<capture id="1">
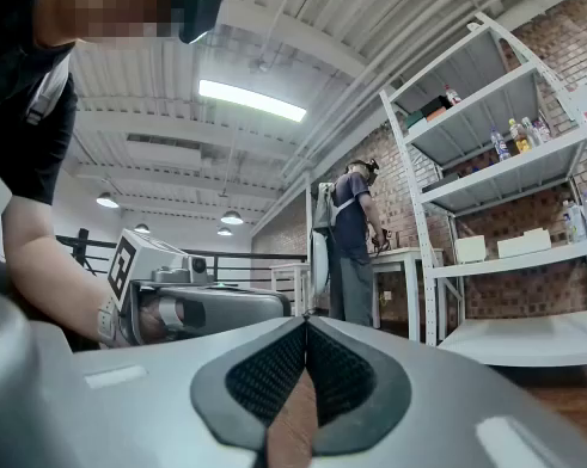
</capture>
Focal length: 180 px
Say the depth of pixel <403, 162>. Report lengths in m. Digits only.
0.94
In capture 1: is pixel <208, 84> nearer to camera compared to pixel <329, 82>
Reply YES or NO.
YES
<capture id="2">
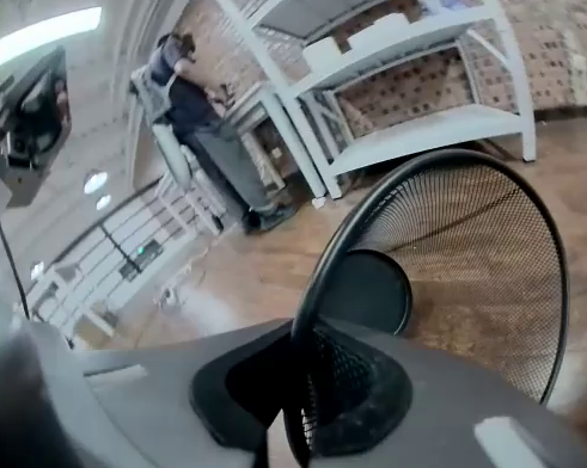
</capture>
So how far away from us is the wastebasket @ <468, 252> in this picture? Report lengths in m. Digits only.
0.31
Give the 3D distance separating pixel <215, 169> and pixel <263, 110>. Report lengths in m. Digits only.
0.43
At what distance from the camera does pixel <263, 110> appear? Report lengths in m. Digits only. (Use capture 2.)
0.92
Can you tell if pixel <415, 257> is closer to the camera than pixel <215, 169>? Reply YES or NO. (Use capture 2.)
YES
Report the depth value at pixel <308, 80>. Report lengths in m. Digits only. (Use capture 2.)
0.62
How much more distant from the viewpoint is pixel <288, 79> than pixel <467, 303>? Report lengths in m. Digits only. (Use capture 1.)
0.81
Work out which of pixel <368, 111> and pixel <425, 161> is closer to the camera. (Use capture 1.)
pixel <425, 161>
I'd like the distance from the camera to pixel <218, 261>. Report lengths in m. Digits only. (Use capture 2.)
1.13
